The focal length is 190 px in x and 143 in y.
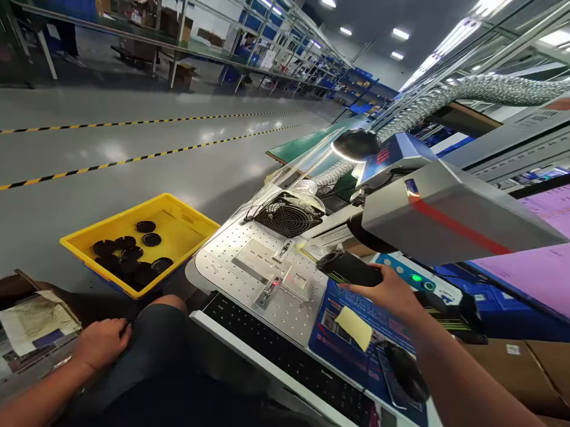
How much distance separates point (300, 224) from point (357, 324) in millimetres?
371

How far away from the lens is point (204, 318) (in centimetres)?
36.4

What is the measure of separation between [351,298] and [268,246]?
1.035ft

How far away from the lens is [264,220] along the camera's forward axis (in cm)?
62.2

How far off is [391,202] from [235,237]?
35.7 centimetres

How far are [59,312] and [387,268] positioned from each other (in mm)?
765

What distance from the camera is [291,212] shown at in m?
0.58

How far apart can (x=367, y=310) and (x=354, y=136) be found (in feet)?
2.02

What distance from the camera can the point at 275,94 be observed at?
7.64m

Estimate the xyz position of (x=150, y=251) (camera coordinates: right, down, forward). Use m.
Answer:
(-0.579, 0.227, 0.701)

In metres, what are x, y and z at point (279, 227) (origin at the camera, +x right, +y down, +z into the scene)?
(-0.019, 0.058, 0.627)

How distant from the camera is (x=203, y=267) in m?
0.40

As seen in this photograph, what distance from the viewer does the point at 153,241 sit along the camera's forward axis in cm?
72.1

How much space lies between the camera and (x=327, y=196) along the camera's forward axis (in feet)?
3.93

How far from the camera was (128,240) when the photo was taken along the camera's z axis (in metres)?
0.68

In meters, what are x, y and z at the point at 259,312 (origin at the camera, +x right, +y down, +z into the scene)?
(-0.054, 0.292, 0.420)

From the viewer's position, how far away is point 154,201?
2.425 feet

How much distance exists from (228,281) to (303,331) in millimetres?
223
